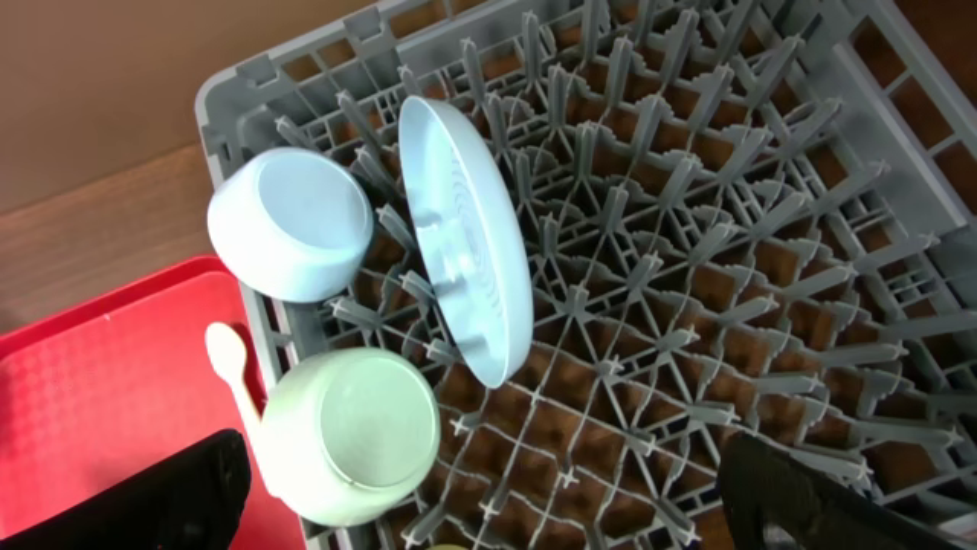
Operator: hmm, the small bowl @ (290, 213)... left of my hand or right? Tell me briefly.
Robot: Should be left.
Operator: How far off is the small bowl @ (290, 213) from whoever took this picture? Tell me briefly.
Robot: About 0.337 m.
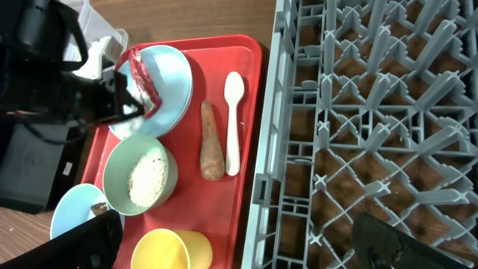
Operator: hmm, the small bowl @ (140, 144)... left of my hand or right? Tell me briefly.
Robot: Should be left.
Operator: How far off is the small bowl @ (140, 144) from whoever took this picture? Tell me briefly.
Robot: About 0.387 m.
